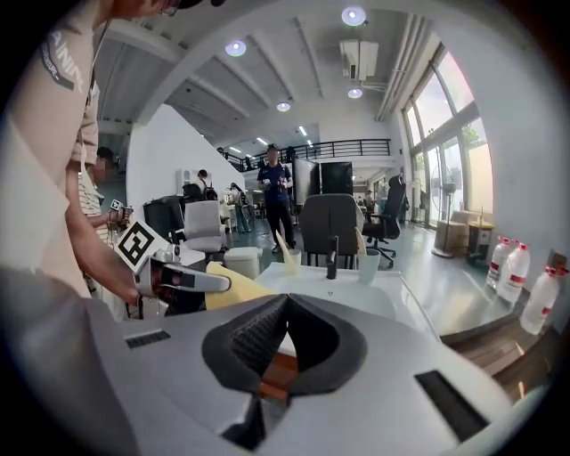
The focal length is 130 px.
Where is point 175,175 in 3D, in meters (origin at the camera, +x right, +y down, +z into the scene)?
(-2.741, -1.314, 2.578)

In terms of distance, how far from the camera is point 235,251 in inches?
42.51

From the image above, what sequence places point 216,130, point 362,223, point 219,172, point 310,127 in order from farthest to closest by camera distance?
point 216,130 → point 310,127 → point 219,172 → point 362,223

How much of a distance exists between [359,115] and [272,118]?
3877 millimetres

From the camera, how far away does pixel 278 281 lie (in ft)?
1.719

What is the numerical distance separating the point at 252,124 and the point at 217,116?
1895 millimetres

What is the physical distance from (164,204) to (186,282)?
7.314ft

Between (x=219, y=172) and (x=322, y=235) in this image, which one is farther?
(x=219, y=172)

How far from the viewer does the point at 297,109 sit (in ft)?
15.991

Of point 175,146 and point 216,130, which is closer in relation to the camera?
point 175,146

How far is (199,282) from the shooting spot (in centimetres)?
18.0

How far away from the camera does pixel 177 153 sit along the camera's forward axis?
252.5 cm

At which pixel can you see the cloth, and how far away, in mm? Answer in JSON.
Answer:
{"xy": [239, 294], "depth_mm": 209}

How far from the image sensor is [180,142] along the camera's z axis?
2.528 metres

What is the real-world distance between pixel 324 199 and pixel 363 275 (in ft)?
1.640

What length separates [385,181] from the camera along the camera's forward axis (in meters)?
5.056

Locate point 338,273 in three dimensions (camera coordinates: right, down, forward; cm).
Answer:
(21.4, 18.8, 53.7)

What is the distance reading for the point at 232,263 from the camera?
101.7cm
